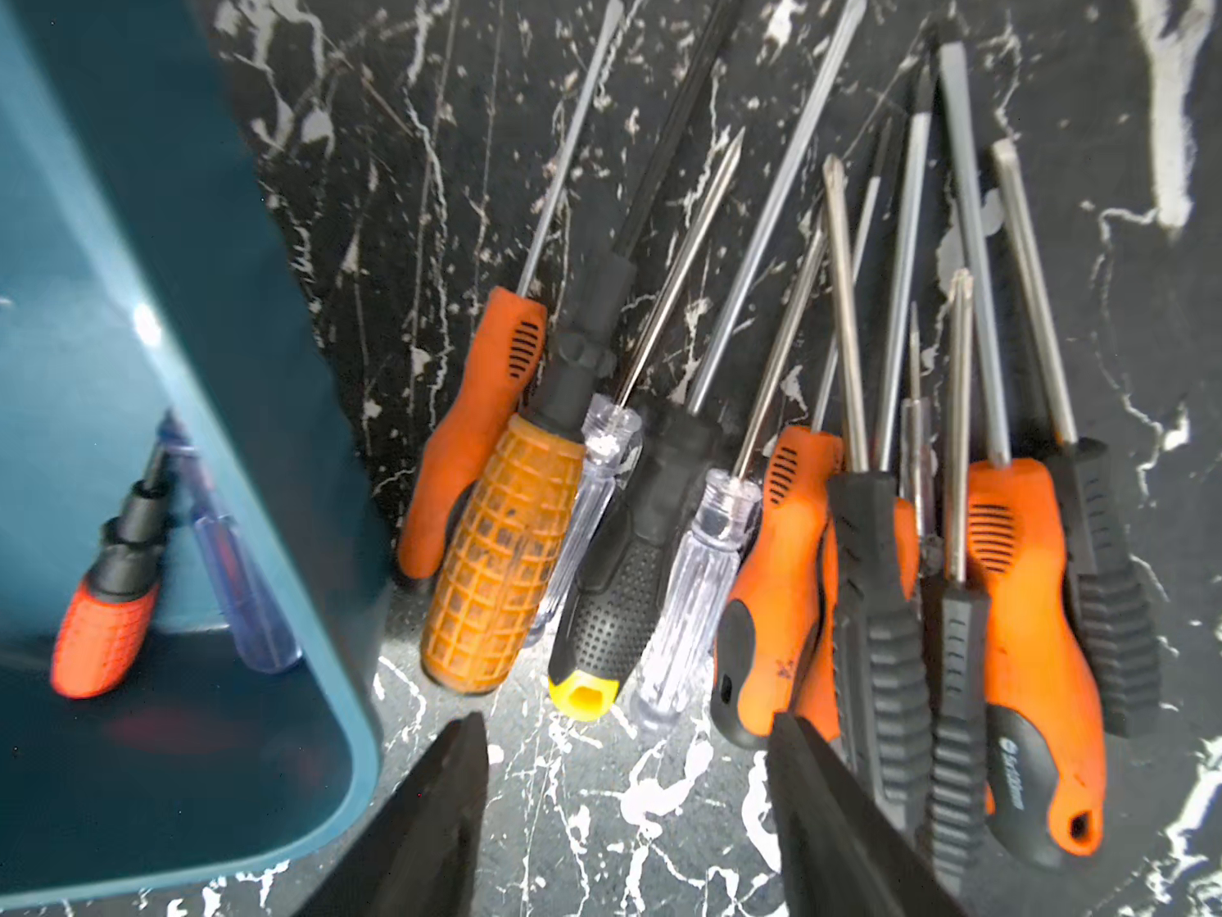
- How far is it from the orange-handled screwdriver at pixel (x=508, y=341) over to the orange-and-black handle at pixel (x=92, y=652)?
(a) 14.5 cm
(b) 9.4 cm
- (a)
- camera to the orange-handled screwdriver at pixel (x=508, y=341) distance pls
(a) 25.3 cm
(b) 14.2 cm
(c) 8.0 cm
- (b)
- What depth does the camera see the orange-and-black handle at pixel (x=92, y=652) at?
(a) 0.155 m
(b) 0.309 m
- (a)
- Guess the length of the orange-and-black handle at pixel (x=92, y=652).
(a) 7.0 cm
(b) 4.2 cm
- (a)
